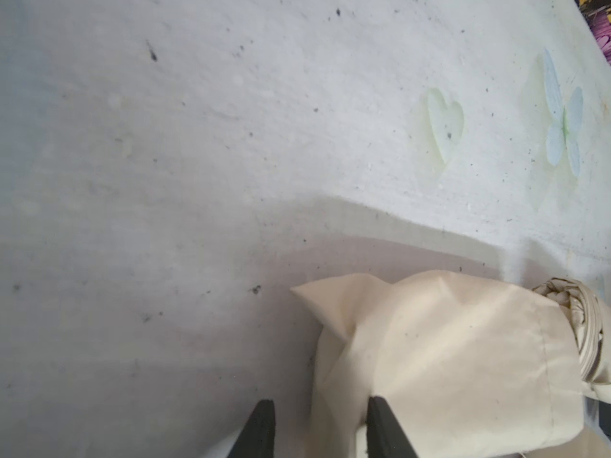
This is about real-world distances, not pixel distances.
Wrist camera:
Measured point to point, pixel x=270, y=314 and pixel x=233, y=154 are 4.9 cm apart.
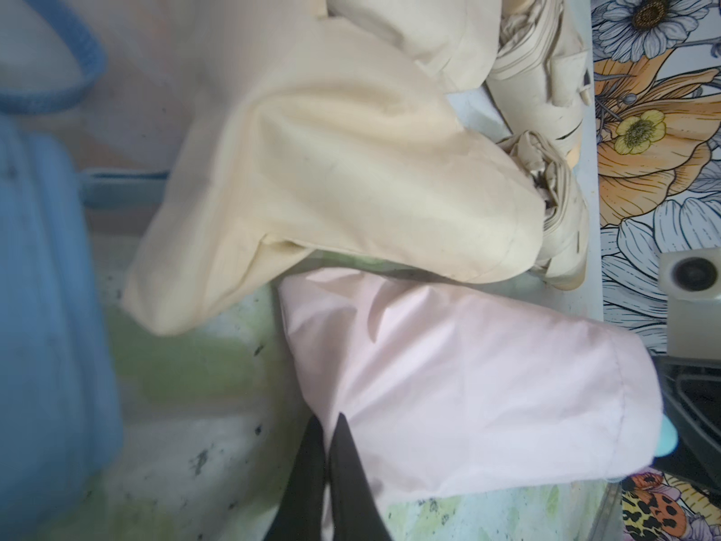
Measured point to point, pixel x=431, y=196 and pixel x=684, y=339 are 27.7 cm apart.
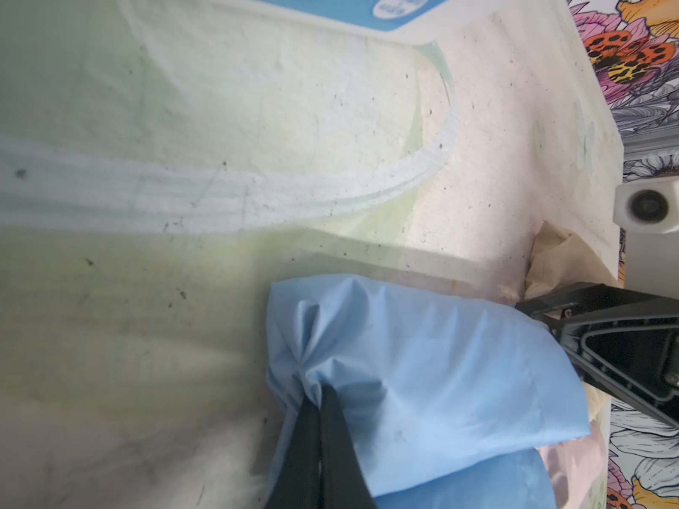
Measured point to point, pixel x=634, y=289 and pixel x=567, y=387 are 13.7 cm apart.
